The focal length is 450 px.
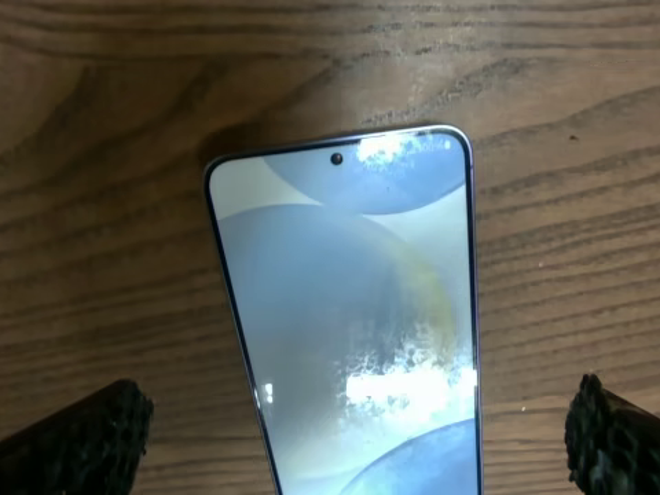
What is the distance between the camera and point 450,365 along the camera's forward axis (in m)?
0.147

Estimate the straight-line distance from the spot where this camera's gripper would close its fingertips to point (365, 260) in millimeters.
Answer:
49

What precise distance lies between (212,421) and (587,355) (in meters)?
0.139

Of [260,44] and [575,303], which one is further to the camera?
[575,303]

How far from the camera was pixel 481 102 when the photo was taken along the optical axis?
12.9 centimetres

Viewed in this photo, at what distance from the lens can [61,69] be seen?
0.124 metres

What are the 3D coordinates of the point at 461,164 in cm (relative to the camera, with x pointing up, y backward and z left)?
(2.4, -12.5, -3.8)

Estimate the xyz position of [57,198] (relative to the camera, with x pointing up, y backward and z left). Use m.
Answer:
(0.014, -0.135, 0.079)

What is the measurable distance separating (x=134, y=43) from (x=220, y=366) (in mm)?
101

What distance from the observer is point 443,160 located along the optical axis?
124 mm

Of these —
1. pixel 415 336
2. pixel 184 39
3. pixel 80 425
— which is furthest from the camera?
pixel 415 336

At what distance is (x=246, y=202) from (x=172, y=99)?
0.114 ft

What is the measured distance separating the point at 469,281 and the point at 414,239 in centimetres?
2.3

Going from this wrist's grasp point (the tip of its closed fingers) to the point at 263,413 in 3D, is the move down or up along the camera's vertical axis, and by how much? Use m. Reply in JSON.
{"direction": "down", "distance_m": 0.022}

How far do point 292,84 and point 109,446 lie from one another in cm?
9.7

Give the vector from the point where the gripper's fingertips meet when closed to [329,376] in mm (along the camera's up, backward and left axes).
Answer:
(-8, -52, 6)

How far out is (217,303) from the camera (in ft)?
0.481

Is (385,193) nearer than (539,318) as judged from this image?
Yes

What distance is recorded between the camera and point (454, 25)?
12.2 cm

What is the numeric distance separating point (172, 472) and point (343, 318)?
0.091 m

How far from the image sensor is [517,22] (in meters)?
0.122

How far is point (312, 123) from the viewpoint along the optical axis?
0.425ft

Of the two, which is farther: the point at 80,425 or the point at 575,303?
the point at 575,303

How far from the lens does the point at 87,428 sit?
0.080 meters

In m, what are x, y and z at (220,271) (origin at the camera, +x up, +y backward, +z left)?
(-0.008, -0.143, 0.034)

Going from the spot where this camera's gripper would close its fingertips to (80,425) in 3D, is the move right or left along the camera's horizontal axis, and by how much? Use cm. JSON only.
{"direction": "left", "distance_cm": 4.9}

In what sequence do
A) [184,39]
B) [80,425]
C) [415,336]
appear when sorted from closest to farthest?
[80,425], [184,39], [415,336]
